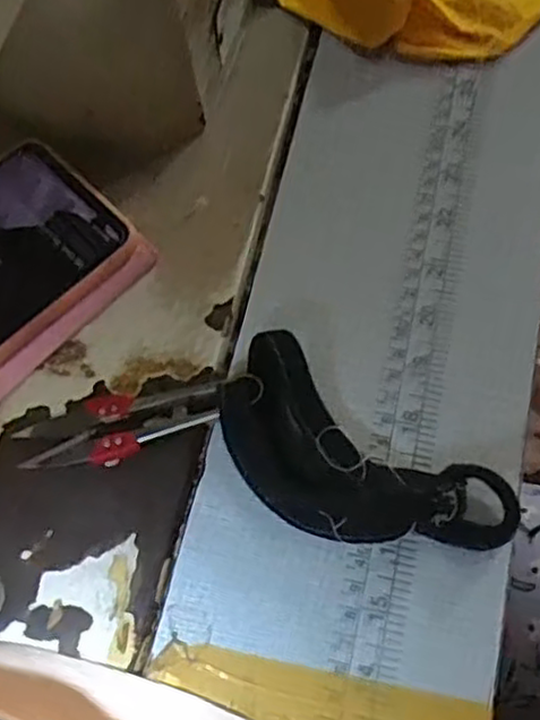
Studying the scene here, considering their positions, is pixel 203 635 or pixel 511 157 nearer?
pixel 203 635

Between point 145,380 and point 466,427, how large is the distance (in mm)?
136

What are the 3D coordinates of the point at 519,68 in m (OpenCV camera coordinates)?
(0.123, -0.144, 0.390)

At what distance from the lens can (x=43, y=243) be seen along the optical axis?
336 millimetres

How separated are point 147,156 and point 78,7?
0.254 feet

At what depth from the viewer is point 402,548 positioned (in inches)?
11.47

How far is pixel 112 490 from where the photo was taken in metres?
0.305

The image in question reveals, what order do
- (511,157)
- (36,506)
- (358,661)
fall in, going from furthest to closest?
(511,157)
(36,506)
(358,661)

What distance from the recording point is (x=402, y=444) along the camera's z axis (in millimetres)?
310

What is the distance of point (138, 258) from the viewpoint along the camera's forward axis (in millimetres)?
341

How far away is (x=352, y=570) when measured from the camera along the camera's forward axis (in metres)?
0.289

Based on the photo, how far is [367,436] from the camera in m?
0.311

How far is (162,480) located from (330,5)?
0.262 meters

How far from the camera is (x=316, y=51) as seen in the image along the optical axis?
0.399 metres

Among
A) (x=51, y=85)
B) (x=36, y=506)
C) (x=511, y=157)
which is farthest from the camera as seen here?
(x=511, y=157)

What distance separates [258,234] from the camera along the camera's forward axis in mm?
355

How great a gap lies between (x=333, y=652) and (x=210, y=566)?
0.056 meters

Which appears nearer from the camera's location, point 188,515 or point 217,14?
point 188,515

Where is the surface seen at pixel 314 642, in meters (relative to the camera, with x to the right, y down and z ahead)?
(0.016, 0.105, 0.279)

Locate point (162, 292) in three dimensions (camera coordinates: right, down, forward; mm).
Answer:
(-48, -30, 341)

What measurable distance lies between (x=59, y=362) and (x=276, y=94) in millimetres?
172

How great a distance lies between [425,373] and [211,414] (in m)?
0.092

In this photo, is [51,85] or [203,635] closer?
[203,635]
